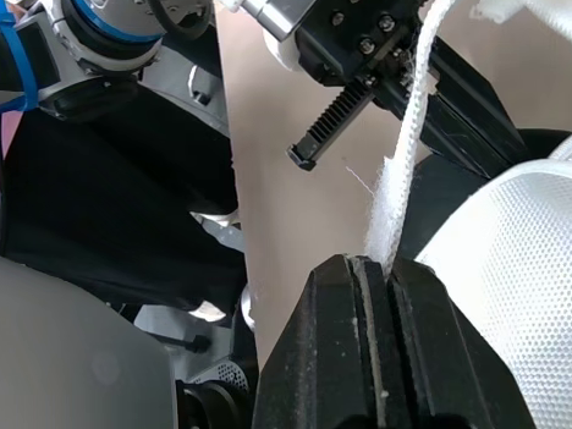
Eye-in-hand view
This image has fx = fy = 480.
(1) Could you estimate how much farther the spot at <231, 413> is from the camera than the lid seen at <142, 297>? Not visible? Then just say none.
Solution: none
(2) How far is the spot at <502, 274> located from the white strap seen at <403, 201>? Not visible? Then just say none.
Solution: 5.4cm
